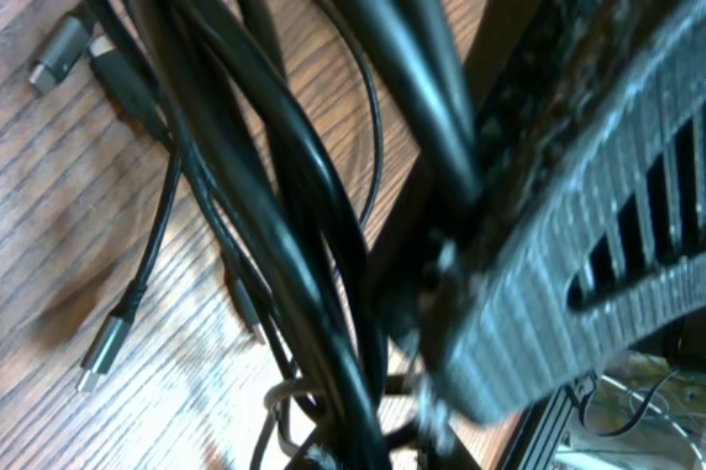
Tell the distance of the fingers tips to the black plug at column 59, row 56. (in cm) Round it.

Something like 17 centimetres.

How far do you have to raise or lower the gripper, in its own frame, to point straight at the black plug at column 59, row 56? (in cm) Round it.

Shift 7 centimetres up.

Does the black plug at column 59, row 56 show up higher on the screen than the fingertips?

Yes.

